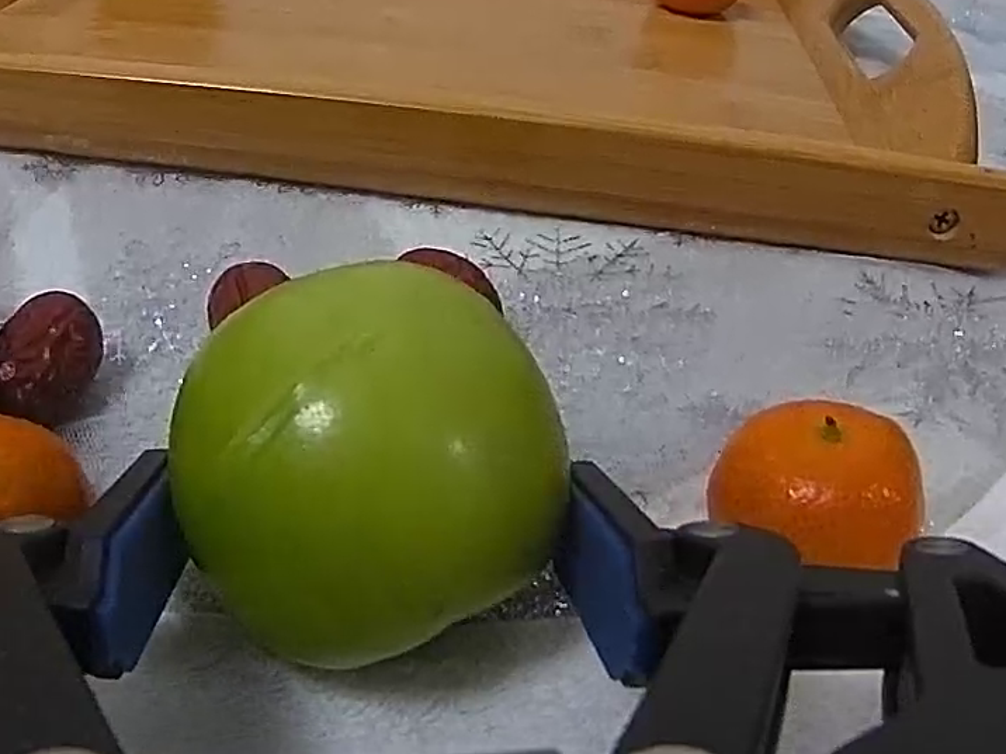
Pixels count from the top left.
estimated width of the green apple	4.8 centimeters.
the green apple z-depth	11.3 centimeters.
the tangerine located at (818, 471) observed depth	14.8 centimeters.
